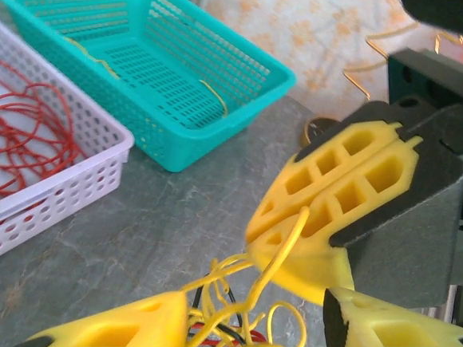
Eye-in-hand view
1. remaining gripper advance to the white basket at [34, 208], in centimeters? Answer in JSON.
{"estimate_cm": 16.5}
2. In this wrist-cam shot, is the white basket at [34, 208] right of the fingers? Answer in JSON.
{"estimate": false}
